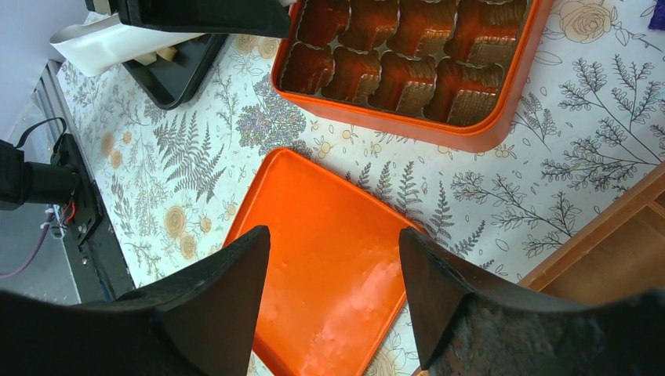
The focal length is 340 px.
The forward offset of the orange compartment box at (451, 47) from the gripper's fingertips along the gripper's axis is 14.9cm.
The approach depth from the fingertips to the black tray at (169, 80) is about 32.4cm.
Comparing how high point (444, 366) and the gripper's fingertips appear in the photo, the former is lower.
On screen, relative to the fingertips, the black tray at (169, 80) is higher.
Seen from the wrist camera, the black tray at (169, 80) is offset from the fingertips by 22.3cm to the left.
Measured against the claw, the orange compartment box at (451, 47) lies right.
